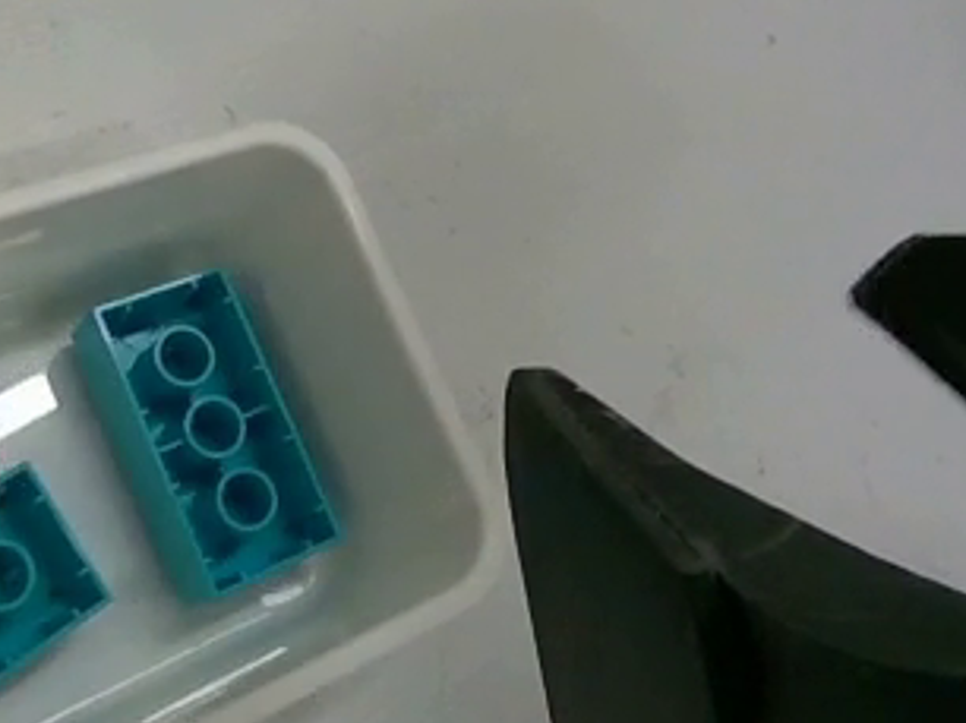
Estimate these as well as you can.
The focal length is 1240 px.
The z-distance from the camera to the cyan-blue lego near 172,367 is 26 cm.
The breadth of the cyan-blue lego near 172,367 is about 4 cm.
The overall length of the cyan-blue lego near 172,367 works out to 6 cm.
